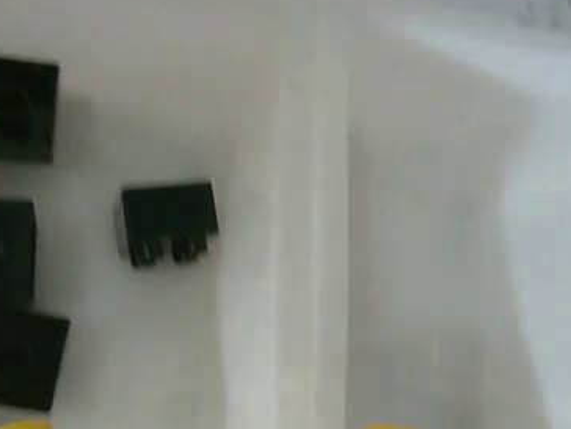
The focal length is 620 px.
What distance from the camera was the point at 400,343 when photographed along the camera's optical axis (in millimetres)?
258

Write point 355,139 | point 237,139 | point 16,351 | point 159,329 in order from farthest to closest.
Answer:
point 355,139, point 237,139, point 159,329, point 16,351

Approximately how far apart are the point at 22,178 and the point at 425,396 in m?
0.182

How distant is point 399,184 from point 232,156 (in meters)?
0.075

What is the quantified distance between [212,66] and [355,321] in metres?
0.115

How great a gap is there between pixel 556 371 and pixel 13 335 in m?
0.191

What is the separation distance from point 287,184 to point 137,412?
10.5cm

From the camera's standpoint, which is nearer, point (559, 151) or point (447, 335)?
point (559, 151)

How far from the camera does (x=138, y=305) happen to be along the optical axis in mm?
224

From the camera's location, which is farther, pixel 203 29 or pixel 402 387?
pixel 402 387

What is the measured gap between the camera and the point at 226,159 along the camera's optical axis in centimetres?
25.1

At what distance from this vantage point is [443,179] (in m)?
0.285

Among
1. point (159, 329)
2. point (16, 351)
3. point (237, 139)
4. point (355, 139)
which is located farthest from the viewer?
point (355, 139)

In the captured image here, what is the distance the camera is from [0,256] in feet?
0.601

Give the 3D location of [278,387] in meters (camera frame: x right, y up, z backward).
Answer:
(-0.002, -0.045, -0.157)

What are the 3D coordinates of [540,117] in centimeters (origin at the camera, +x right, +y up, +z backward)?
(9.5, 3.6, -24.9)

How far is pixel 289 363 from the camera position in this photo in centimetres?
16.0

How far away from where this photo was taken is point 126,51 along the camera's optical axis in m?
0.205

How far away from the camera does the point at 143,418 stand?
0.704 ft

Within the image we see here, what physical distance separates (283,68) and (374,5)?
0.038 meters

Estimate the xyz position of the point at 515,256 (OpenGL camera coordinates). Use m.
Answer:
(0.092, -0.018, -0.262)

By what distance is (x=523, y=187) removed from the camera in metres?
0.262

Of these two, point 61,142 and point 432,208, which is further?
point 432,208
